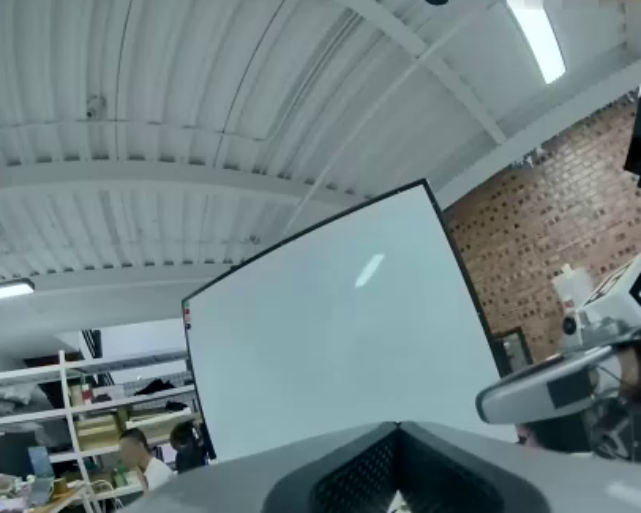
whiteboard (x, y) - [335, 333]
